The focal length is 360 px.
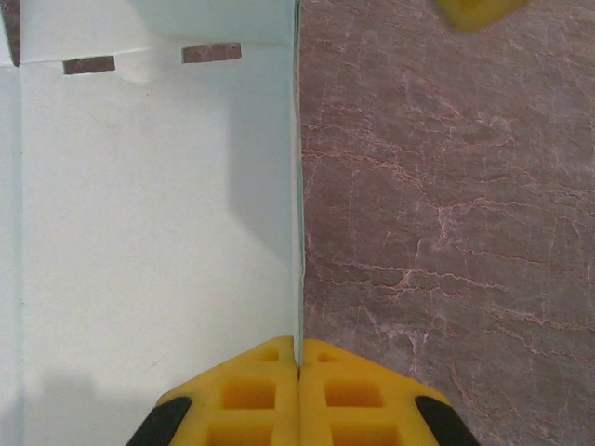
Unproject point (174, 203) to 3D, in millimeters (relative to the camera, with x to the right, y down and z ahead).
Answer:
(-51, -7, 146)

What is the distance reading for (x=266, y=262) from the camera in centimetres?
15.1

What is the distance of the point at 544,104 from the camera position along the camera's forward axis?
253 mm

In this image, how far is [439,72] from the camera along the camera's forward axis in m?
0.246

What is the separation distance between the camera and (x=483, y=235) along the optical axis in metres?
0.205

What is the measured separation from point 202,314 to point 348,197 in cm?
10.0

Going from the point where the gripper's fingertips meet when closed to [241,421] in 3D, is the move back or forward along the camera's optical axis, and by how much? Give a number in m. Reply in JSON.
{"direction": "back", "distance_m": 0.035}

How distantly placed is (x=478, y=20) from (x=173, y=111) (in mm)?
249

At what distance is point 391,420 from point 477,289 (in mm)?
156

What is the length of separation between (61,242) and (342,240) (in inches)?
4.87

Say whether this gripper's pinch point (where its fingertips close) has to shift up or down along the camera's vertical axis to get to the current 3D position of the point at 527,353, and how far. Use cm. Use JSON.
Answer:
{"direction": "down", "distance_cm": 3.3}

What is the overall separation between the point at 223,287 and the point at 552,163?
22.4 cm

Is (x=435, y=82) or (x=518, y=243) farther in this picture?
(x=435, y=82)

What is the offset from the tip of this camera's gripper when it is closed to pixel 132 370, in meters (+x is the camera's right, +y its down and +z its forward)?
(-0.062, 0.020, 0.038)

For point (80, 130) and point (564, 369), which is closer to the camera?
point (80, 130)

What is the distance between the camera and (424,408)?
0.199 ft

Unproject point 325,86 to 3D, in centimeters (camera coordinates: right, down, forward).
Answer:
(1.5, -8.2, 22.4)

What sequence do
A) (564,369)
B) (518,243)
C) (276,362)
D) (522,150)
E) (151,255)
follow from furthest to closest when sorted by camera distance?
(522,150) > (518,243) > (564,369) > (151,255) > (276,362)

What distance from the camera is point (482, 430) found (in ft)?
0.549

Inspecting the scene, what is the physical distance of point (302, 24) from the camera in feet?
0.787

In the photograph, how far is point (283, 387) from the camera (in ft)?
0.224

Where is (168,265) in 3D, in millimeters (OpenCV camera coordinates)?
(-52, 18, 141)

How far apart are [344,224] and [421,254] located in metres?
0.045

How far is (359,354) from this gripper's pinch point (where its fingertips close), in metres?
0.086

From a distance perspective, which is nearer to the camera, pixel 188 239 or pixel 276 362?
pixel 276 362

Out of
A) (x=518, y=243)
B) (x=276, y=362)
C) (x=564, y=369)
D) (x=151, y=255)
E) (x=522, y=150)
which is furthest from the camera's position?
(x=522, y=150)

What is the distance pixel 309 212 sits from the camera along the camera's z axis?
7.56 inches
